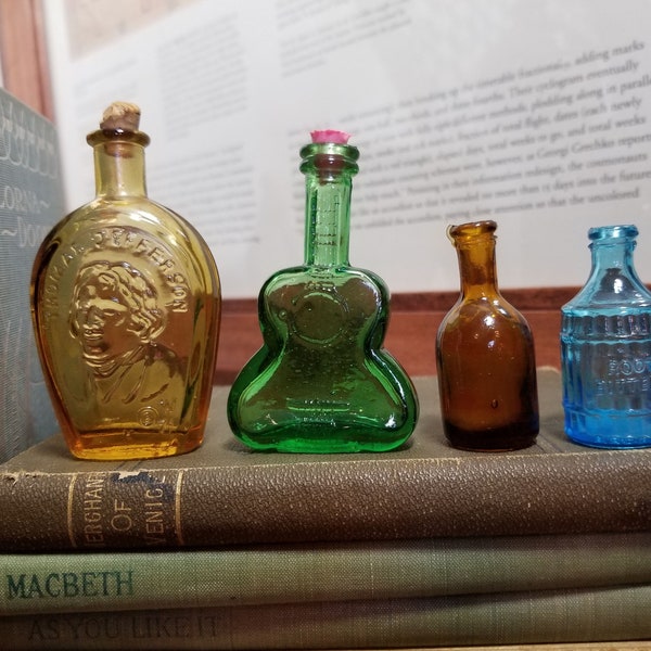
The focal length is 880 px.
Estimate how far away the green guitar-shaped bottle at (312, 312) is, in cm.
20.0
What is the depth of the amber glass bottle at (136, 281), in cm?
20.3
